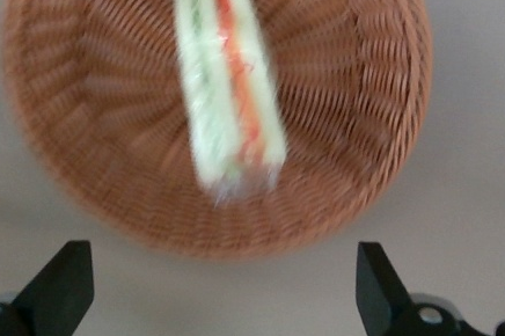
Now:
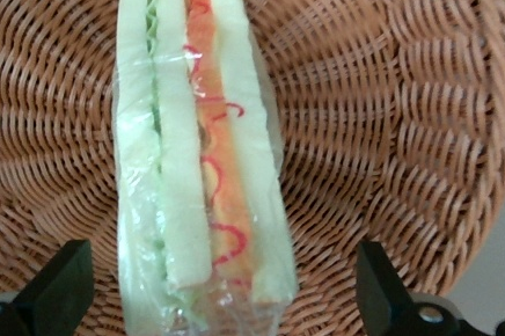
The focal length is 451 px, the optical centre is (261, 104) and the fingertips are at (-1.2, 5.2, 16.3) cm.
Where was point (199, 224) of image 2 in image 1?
[233, 127]
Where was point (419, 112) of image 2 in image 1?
[373, 61]
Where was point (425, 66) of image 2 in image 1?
[372, 30]
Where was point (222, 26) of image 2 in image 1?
[239, 18]
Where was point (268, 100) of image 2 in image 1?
[267, 61]
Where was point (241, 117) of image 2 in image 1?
[252, 71]
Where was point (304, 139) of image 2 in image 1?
[299, 83]
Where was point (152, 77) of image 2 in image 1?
[200, 52]
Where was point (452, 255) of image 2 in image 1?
[395, 151]
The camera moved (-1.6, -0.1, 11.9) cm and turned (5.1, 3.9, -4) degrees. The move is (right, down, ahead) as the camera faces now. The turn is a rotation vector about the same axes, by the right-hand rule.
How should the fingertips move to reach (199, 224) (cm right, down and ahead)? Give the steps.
Same point in image 1: (233, 127)
Lens distortion: small
Without the rotation = (233, 127) rotated by (-5.1, -3.9, 4) degrees = (199, 165)
Shift in y = 165 − 224 = -59 px
Pixels from centre = 165 − 104 = 61 px
Depth = (focal length × move down − pixels from centre × move ahead) ÷ shift = (451 × (-0.1) − 61 × 11.9) ÷ (-59) = (-45.1 − 725.9) ÷ (-59) = -771 ÷ (-59) = 13.1 cm
Right of the camera = (x − centre x) × depth ÷ focal length = (199 − 261) × 13.1 ÷ 451 = -1.8 cm
Down from the camera = (y − centre y) × depth ÷ focal length = (224 − 104) × 13.1 ÷ 451 = 3.5 cm
Offset = (right, down, depth) − fingertips = (-1.8, 3.5, 13.1) − (-1.2, 5.2, 16.3) = (-0.6, -1.7, -3.2) cm
If I closed now, would that point be between the fingertips? no
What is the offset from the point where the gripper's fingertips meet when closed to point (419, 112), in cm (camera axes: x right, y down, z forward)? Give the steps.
Same point in image 1: (373, 61)
Lens distortion: small
Without the rotation = (373, 61) rotated by (-5.1, -3.9, 4) degrees = (342, 108)
Shift in x = 342 − 419 = -77 px
Pixels from centre = 342 − 261 = 81 px
Depth = (focal length × move right − pixels from centre × move ahead) ÷ shift = (451 × (-1.6) − 81 × 11.9) ÷ (-77) = (-721.6 − 963.9) ÷ (-77) = -1685.5 ÷ (-77) = 21.9 cm
Right of the camera = (x − centre x) × depth ÷ focal length = (419 − 261) × 21.9 ÷ 451 = 7.7 cm
Down from the camera = (y − centre y) × depth ÷ focal length = (112 − 104) × 21.9 ÷ 451 = 0.4 cm
Offset = (right, down, depth) − fingertips = (7.7, 0.4, 21.9) − (-1.2, 5.2, 16.3) = (8.9, -4.8, 5.6) cm
If I closed now, would that point be between the fingertips? no
